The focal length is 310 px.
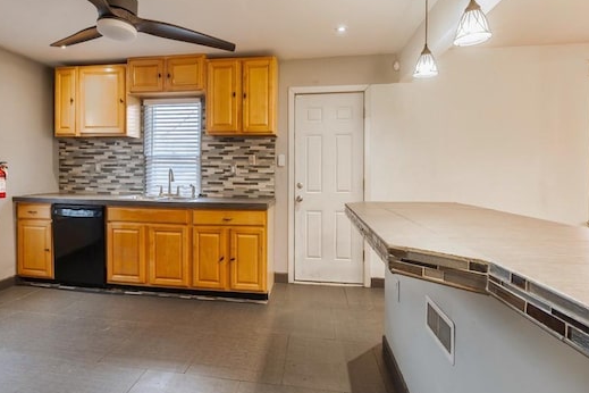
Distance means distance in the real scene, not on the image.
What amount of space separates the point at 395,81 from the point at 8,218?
422 centimetres

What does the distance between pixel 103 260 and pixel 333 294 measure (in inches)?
90.5

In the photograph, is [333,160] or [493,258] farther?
[333,160]

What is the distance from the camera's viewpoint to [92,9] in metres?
2.36

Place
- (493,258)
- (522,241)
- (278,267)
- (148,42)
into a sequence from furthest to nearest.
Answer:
(278,267) → (148,42) → (522,241) → (493,258)

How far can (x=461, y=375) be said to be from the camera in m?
1.05

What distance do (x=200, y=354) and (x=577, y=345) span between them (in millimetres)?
2030

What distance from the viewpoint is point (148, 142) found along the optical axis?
3.52 meters

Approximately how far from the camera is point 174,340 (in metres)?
2.18

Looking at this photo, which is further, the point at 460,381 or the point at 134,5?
the point at 134,5

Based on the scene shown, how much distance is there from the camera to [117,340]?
7.06ft

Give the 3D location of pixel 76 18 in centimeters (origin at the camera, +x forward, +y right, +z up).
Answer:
(249, -178, 145)

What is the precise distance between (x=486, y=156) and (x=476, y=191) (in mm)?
356

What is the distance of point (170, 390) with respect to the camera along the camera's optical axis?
5.49 ft

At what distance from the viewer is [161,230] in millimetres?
2944

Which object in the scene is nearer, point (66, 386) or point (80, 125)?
point (66, 386)

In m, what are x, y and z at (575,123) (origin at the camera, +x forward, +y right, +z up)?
(2.99, 2.61, 0.68)

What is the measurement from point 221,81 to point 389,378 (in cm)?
288

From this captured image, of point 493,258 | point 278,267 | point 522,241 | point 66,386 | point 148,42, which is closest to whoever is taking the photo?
point 493,258

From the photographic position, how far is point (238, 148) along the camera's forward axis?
3.42 m

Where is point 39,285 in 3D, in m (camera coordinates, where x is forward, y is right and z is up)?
(3.15, -2.66, -0.93)

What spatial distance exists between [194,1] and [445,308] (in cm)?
250

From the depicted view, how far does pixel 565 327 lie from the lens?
48 centimetres
